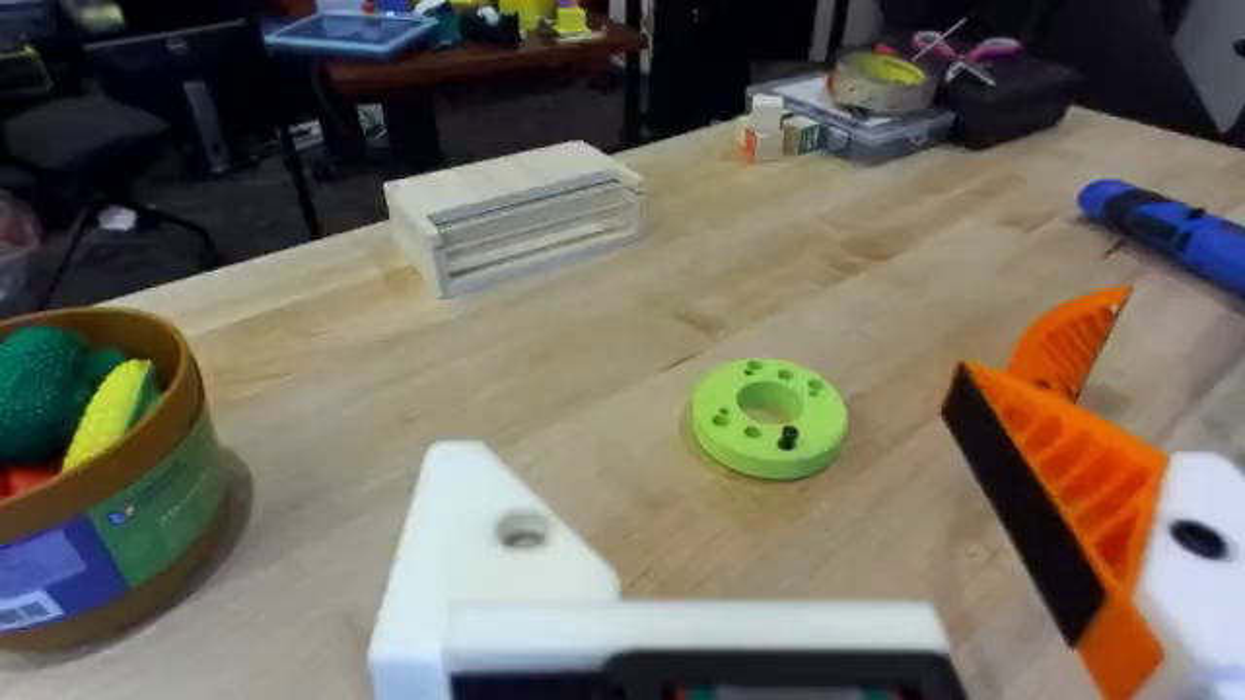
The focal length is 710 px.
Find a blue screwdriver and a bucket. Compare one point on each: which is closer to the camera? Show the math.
Blue screwdriver: pixel (1168, 220), depth: about 56.2 cm
Bucket: pixel (80, 485), depth: about 26.4 cm
Depths: 26.4 < 56.2
Closer: bucket
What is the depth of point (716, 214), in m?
0.642
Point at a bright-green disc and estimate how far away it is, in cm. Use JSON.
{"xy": [767, 413], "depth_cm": 42.7}
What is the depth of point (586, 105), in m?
3.461
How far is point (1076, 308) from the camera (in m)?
0.393
